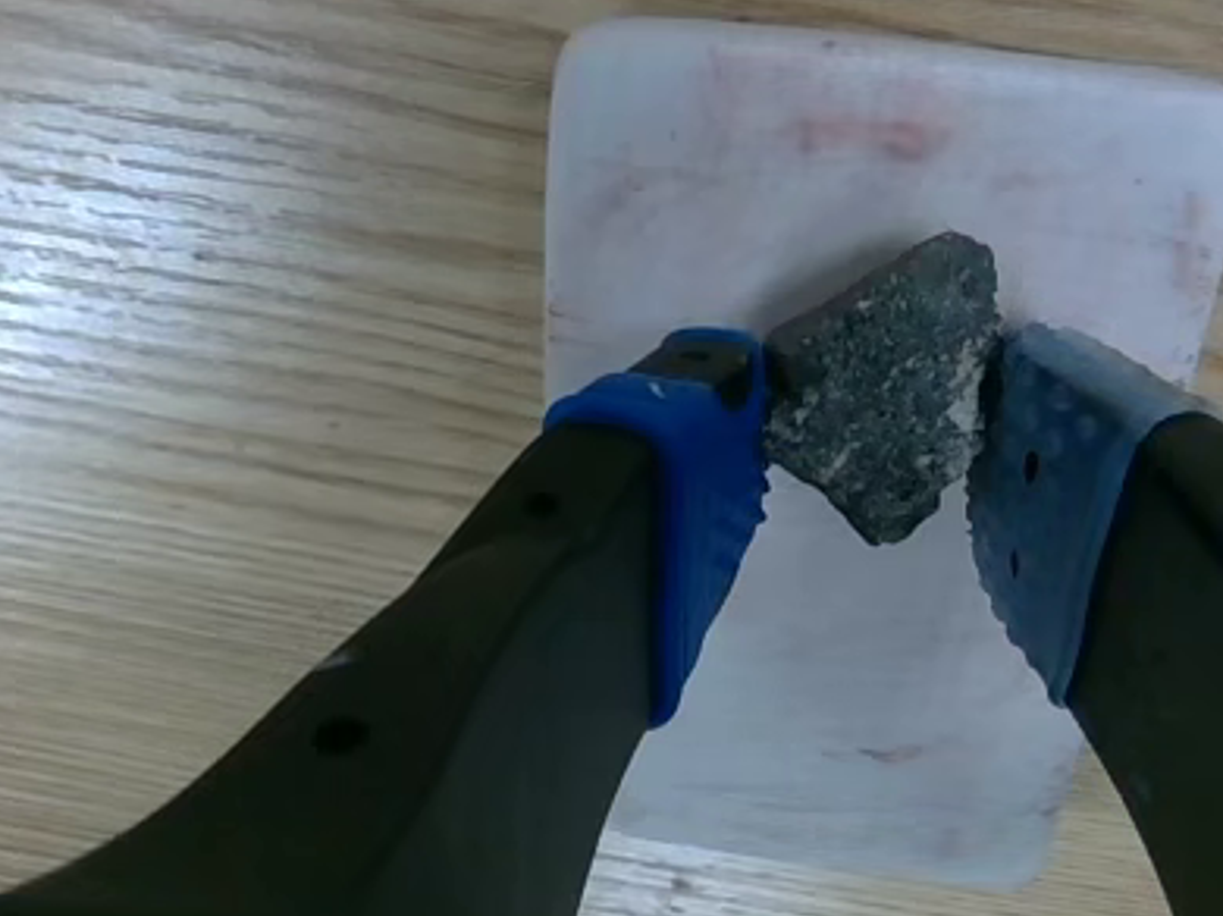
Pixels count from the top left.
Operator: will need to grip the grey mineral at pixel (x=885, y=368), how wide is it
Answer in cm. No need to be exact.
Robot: 2 centimeters
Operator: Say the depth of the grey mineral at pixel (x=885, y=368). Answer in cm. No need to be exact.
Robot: 13 centimeters
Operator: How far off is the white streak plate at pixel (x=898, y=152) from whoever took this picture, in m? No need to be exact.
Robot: 0.11 meters
